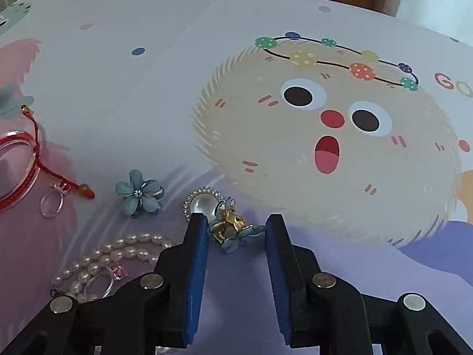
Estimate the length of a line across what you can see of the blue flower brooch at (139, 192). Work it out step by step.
Actual span ≈ 2.2 cm
Edges: (136, 169), (142, 213)
Span in the image = sqrt((142 - 136)^2 + (213 - 169)^2) = 44 px
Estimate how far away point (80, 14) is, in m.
0.277
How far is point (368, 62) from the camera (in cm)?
21.2
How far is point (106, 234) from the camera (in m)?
0.131
